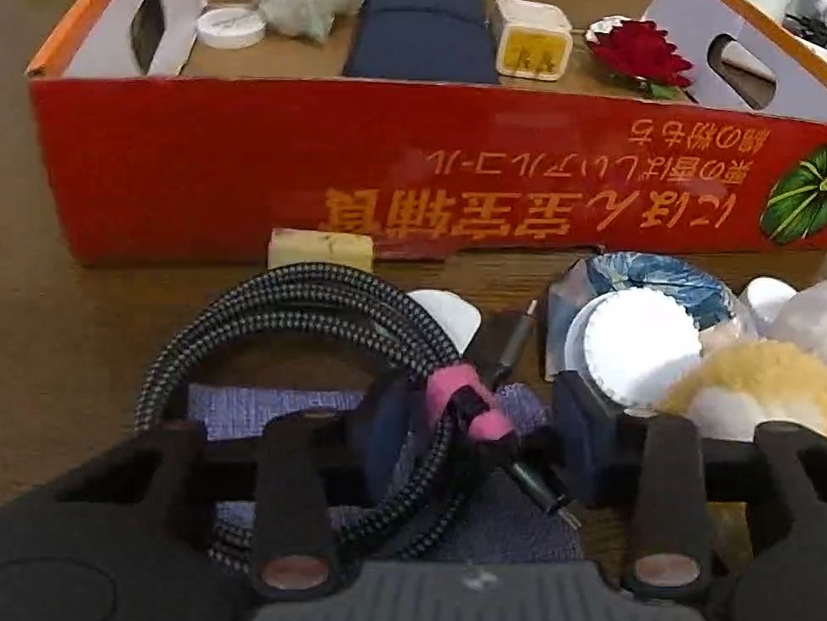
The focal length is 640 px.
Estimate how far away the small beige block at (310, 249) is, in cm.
18.7
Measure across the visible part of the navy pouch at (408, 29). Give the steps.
True span ≈ 6.7 cm
Opposite edges: (358, 26), (493, 34)
Span in the image = sqrt((493 - 358)^2 + (34 - 26)^2) = 135 px
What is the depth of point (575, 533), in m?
0.15
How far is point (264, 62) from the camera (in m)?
0.30
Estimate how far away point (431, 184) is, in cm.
18.9
